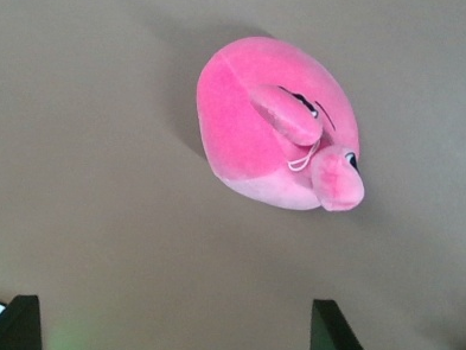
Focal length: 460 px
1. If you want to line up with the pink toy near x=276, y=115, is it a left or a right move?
right
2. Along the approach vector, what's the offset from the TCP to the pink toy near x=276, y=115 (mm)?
~186 millimeters
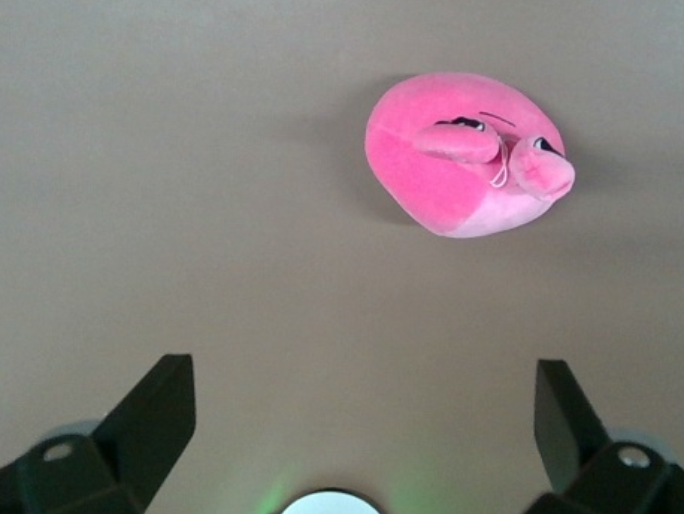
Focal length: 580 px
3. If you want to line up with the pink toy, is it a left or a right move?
right
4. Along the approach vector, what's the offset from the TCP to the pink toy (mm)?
~259 millimeters
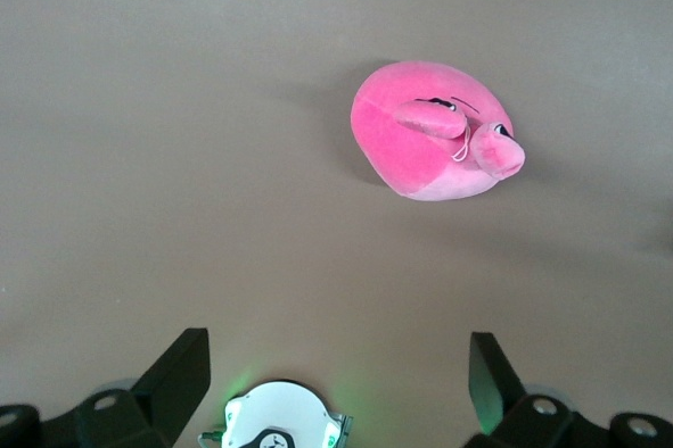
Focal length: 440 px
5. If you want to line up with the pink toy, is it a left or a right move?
right
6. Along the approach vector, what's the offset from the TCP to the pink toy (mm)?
~224 millimeters
